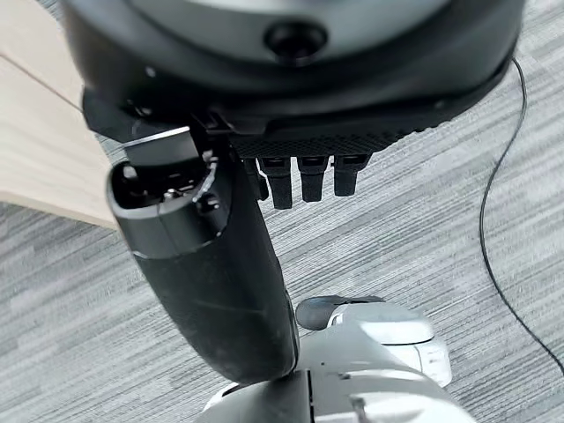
Query: Order pixel <34, 269> and pixel <518, 122> by distance to the camera: which is closest? Tell me briefly.
Result: Pixel <518, 122>, I think.
Query: How far does pixel <421, 381> lie from the point of view of this shot? Answer in a sentence.
Result: It's 14.3 centimeters away.
Query: Tell me how far into the scene pixel <522, 137> sits, measured from the camera. Tell me briefly.
Result: About 57.9 centimeters.
